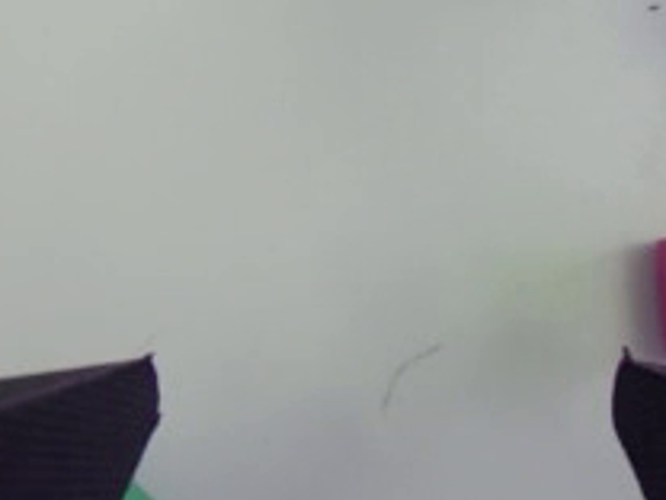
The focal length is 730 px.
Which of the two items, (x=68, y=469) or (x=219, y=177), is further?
(x=219, y=177)

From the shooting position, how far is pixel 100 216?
17.8 centimetres

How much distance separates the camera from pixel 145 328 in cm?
17.6

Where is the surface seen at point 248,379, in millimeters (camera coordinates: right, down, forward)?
(-21, 31, 174)

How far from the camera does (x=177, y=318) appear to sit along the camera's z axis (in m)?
0.176

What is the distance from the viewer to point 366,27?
17.5cm

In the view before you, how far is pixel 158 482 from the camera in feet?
0.572

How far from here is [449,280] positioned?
0.560 feet

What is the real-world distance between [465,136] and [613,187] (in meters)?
0.039

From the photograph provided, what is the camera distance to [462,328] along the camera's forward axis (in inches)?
6.70

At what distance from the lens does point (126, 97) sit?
0.587 ft

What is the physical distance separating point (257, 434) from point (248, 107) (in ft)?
0.262

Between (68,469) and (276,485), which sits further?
(276,485)

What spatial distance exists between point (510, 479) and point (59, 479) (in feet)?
0.379

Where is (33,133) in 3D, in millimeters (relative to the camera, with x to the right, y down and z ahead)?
(-80, -30, 181)

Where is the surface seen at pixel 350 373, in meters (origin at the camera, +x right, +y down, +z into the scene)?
(0.004, 0.029, 0.172)

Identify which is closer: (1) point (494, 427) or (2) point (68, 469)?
(2) point (68, 469)

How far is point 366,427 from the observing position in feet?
0.560

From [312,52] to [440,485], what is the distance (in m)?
0.110

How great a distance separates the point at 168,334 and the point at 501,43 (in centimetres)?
10.9

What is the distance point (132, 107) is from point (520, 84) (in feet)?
0.321
